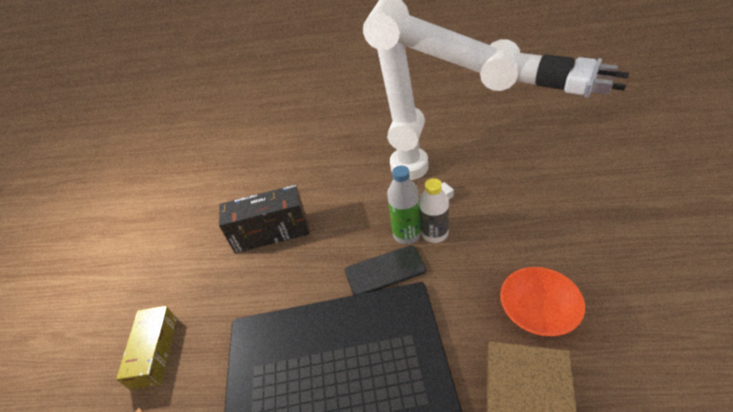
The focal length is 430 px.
Less than 100 centimetres from the camera: is that where the point at [114, 9] is? Write 1 for yes and 0 for no.
0

whats closer to the camera the point at [422, 380] or the bottle at pixel [404, 207]
the point at [422, 380]

Straight-line distance, the bowl at pixel [542, 302] to the box at pixel [147, 348]? Roughly is fine. Write numbers in words.
sixty-six centimetres

i need the depth for the point at [536, 70]
Roughly is fine. Write numbers in words.
seventy-six centimetres

Estimate the camera's range to the box at pixel [147, 348]. Roughly is fine. Write numbers in words.
seventy-two centimetres

What's the distance between the bottle at pixel [404, 207] and the point at [37, 52]? Roughly is fine. Write numbers in words.
one hundred ninety-three centimetres

How far is the bowl at pixel [542, 302] from me, looking through this camera? Roughly is fine. Write numbers in words.
seventy-two centimetres

